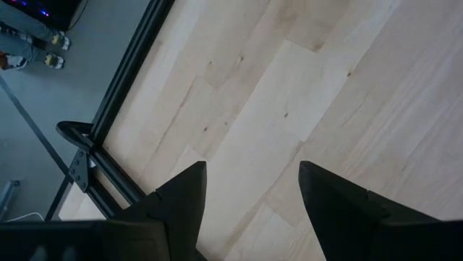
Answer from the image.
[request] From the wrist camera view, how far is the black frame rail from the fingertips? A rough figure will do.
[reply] Around 433 millimetres
